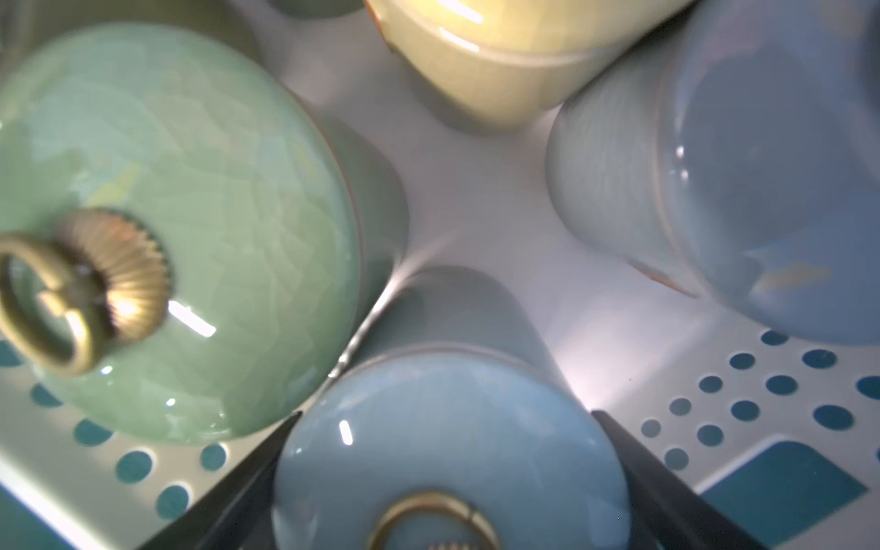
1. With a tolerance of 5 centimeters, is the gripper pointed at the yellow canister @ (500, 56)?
Nope.
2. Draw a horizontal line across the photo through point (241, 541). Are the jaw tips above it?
Yep.
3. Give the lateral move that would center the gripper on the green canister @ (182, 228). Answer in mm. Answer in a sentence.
Compared with the fingertips, the green canister @ (182, 228) sits off to the side by 43 millimeters left.
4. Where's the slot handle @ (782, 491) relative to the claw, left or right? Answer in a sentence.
The side of the gripper that the slot handle @ (782, 491) is on is the right.
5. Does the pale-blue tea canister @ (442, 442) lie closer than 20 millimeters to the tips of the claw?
Nope.
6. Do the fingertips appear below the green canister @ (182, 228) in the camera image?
Yep.
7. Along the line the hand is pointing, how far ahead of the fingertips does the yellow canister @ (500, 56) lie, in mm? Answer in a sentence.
Measured along the approach axis, the fingertips are short of the yellow canister @ (500, 56) by 8 millimeters.
